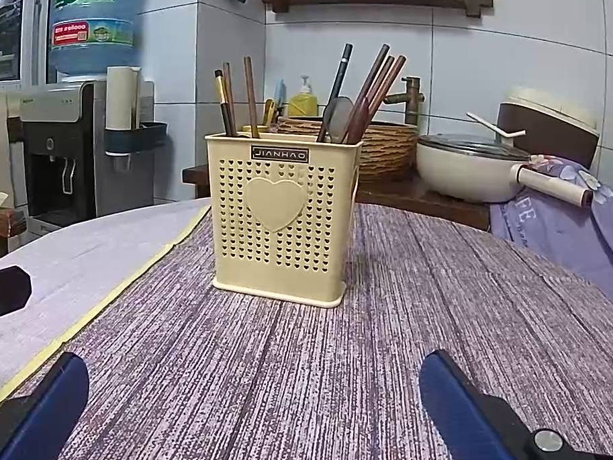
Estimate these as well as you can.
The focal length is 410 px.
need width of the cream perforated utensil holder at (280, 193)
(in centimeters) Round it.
About 13 centimeters.
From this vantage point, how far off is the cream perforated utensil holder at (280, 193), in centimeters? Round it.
About 37 centimeters.
